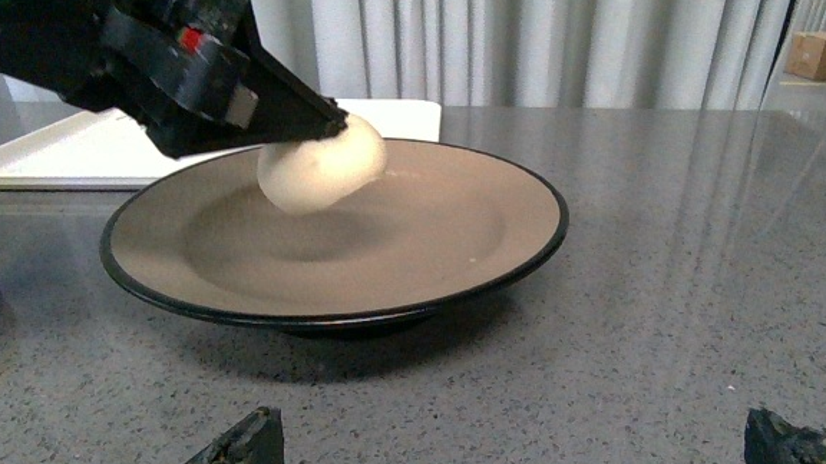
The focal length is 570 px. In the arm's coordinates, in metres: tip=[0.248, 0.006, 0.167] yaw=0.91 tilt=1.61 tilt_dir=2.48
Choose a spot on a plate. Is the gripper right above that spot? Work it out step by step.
Plate: pixel (458, 222)
Spot straight below the gripper: below the picture
Gap right in the picture ~ -0.006 m
Gap up in the picture ~ 0.230 m
Picture right, in the arm's axes = (cos(yaw), sin(yaw)) = (cos(0.91), sin(0.91)) = (0.614, 0.790)
Picture up, in the arm's axes = (-sin(yaw), cos(yaw)) = (-0.790, 0.614)
Move = gap right * picture right + gap up * picture up = -0.006 * (0.614, 0.790) + 0.230 * (-0.790, 0.614) = (-0.185, 0.136) m
New position = tip + move = (0.248, 0.006) + (-0.185, 0.136) = (0.063, 0.142) m
Length of the move = sqrt((-0.185)**2 + 0.136**2) = 0.230 m
Lined up (within 0.02 m)? 0.230 >= 0.02, so no
